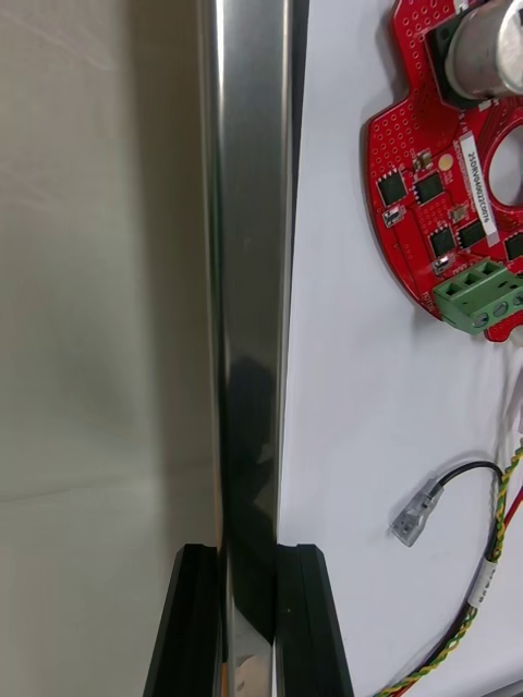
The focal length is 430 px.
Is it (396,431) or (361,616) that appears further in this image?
(361,616)

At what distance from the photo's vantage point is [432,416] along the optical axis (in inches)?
5.55

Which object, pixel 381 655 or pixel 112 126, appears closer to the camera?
pixel 112 126

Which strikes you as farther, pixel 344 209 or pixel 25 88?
pixel 344 209

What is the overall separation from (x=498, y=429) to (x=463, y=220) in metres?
0.08

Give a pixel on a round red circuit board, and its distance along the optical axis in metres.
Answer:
(447, 184), 0.112 metres

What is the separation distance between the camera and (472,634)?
204 millimetres

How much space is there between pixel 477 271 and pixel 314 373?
5.6 centimetres

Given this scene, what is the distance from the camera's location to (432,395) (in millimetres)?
139

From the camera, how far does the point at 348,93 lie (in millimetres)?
96

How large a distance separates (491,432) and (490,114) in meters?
0.10

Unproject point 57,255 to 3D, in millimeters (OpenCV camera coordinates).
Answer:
(-41, -19, 90)

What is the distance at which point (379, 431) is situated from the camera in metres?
0.14

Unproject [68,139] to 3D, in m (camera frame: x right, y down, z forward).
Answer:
(-0.036, -0.040, 0.083)

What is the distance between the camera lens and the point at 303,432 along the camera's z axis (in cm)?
12.9

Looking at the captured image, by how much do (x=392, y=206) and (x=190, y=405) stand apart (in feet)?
0.24

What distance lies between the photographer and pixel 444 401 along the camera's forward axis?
0.464ft

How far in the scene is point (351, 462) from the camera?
13.9cm
